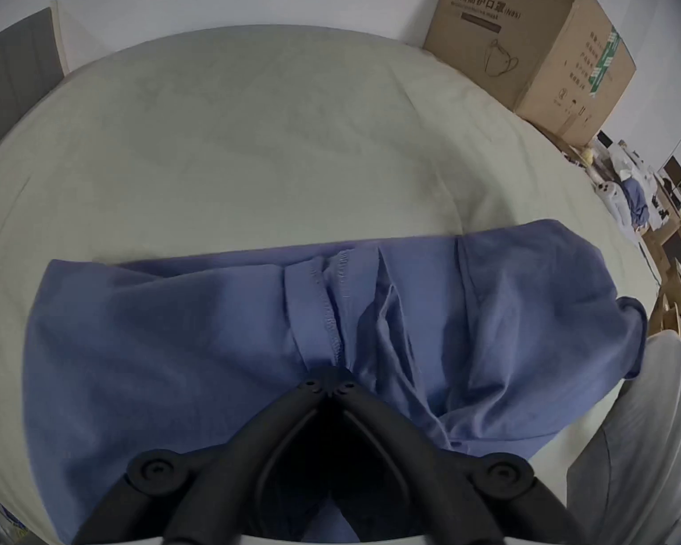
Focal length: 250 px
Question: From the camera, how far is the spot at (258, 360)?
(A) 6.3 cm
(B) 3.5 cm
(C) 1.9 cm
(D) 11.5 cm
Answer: (D) 11.5 cm

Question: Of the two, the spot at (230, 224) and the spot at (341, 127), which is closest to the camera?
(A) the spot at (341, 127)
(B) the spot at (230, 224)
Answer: (B) the spot at (230, 224)

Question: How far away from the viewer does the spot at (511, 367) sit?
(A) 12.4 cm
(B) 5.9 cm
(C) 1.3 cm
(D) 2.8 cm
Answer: (A) 12.4 cm

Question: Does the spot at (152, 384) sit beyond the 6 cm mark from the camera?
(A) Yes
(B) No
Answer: (A) Yes

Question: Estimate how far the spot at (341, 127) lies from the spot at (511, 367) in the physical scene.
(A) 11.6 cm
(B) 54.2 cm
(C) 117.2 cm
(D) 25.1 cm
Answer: (D) 25.1 cm

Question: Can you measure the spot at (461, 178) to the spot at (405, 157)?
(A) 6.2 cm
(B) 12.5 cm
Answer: (A) 6.2 cm

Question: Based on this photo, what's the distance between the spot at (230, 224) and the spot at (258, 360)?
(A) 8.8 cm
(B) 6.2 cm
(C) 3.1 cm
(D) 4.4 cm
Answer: (A) 8.8 cm

